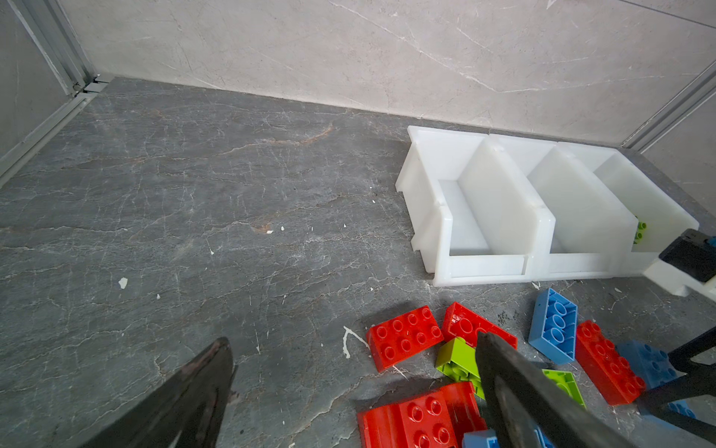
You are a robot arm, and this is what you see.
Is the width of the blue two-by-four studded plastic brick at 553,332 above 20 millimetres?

yes

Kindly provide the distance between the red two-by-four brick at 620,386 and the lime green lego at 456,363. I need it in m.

0.174 metres or so.

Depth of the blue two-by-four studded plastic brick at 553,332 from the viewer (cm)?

Somewhere near 25.6 centimetres.

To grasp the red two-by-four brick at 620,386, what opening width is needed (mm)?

Approximately 37 millimetres.

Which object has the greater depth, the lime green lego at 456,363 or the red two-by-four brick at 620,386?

The red two-by-four brick lies farther out.

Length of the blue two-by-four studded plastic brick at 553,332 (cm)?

I'd say 6.8 centimetres.

